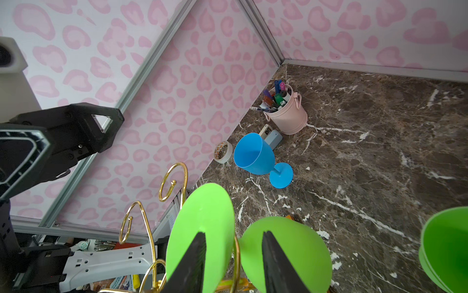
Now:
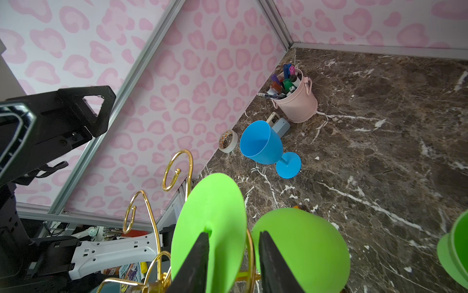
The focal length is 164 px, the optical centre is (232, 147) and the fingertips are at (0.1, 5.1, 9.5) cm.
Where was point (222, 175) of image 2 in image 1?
[215, 185]
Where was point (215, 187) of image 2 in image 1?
[208, 197]
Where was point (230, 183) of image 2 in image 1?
[222, 193]
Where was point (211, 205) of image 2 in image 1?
[204, 213]
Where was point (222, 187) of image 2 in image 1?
[214, 197]
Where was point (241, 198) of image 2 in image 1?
[230, 206]
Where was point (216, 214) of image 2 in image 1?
[209, 222]
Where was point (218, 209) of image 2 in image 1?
[210, 216]
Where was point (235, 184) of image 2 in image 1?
[227, 194]
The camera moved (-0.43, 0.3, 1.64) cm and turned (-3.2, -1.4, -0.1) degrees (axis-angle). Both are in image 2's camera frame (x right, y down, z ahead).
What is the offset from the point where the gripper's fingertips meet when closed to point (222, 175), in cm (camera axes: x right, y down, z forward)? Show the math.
Match in image 1: (215, 185)
Lens distortion: small
Corrected for the turn = (215, 185) rotated by (3.2, 1.4, 0.1) degrees = (219, 175)
Disparity in x = 219 − 222 = -3 px, too small to triangulate
Estimated depth ≈ 11.6 cm
Right of the camera = (x − centre x) × depth ÷ focal length = (222 − 232) × 11.6 ÷ 164 = -0.7 cm
Down from the camera = (y − centre y) × depth ÷ focal length = (175 − 147) × 11.6 ÷ 164 = 2.0 cm
From the fingertips = (right, down, depth) − fingertips = (-0.7, 2.0, 11.6) − (0.1, 5.1, 9.5) = (-0.8, -3.1, 2.1) cm
Between the fingers? no
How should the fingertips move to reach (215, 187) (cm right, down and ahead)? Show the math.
Match in image 1: (208, 197)
Lens distortion: small
Corrected for the turn = (208, 197) rotated by (3.2, 1.4, 0.1) degrees = (212, 187)
Disparity in x = 212 − 215 = -3 px, too small to triangulate
Estimated depth ≈ 11.7 cm
Right of the camera ≈ -1.2 cm
Down from the camera ≈ 2.7 cm
From the fingertips = (right, down, depth) − fingertips = (-1.2, 2.7, 11.7) − (0.1, 5.1, 9.5) = (-1.3, -2.4, 2.2) cm
Between the fingers? no
